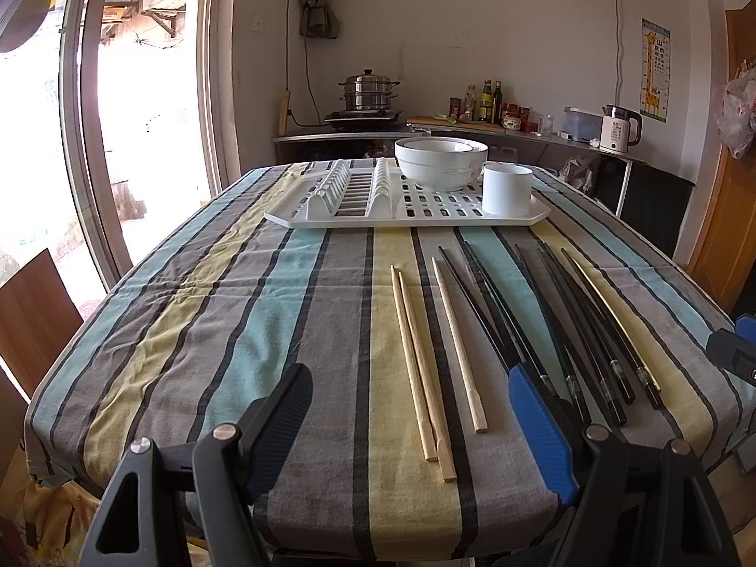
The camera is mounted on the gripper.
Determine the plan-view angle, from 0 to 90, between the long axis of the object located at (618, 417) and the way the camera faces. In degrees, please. About 11°.
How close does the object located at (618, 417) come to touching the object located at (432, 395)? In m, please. About 0.107 meters.
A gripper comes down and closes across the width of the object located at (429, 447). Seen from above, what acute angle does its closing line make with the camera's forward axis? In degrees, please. About 87°.
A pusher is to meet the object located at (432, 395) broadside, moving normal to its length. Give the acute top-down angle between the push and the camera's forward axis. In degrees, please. About 86°.
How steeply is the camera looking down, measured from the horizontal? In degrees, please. About 33°.
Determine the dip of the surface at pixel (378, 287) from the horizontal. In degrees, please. About 0°.
